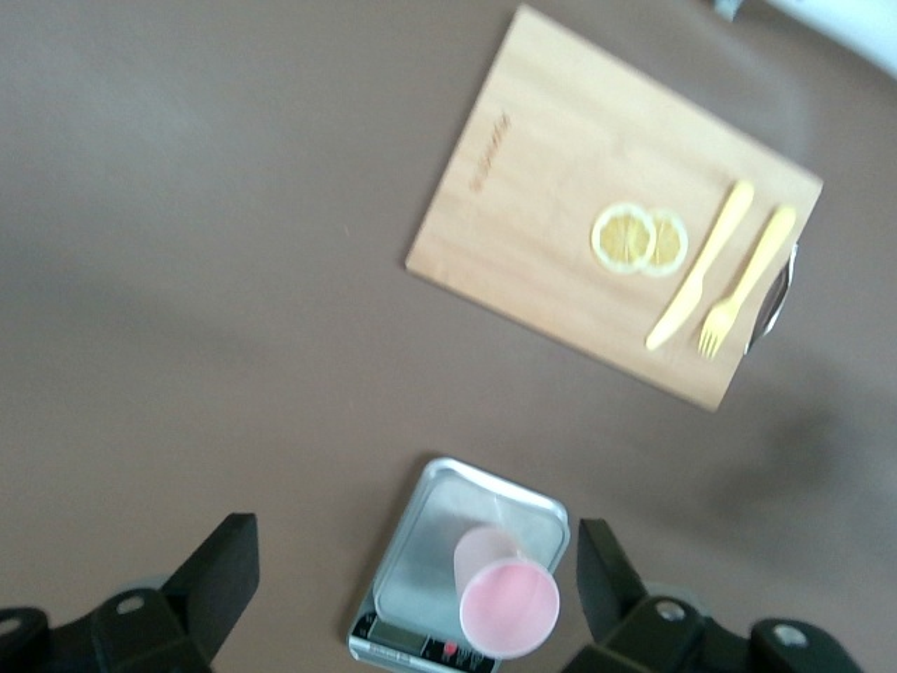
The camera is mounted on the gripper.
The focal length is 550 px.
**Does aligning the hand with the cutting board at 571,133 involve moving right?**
Yes.

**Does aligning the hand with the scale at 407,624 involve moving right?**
No.

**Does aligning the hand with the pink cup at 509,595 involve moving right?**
Yes.

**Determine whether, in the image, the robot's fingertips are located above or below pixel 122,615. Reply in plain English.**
The robot's fingertips appear above pixel 122,615 in the image.

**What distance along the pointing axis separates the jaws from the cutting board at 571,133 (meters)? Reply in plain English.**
Around 0.330 m forward.

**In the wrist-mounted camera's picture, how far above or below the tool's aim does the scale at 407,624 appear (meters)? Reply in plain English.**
I'd say 0.215 m down.

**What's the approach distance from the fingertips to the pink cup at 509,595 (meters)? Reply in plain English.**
Roughly 0.218 m.

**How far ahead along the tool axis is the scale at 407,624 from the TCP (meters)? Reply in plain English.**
Close to 0.298 m.

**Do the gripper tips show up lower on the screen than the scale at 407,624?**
No.

